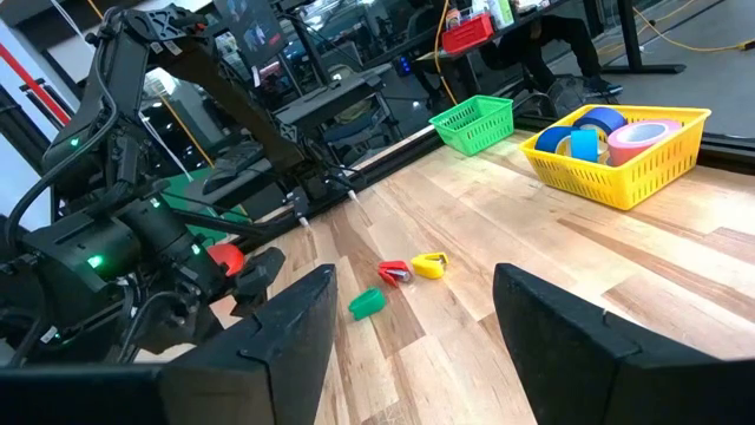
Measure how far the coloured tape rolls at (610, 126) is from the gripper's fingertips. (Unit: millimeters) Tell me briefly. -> Roughly 402 mm.
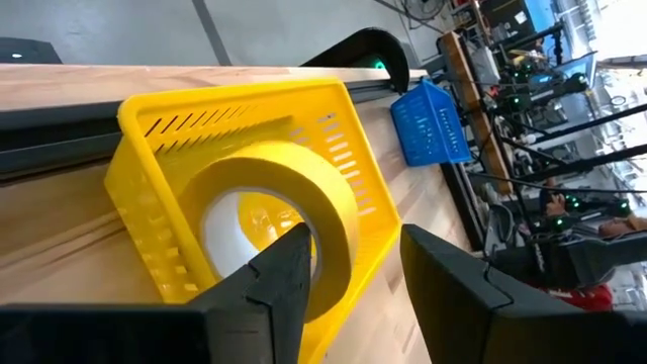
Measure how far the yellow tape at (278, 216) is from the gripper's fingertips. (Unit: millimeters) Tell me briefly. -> Roughly 104 mm.
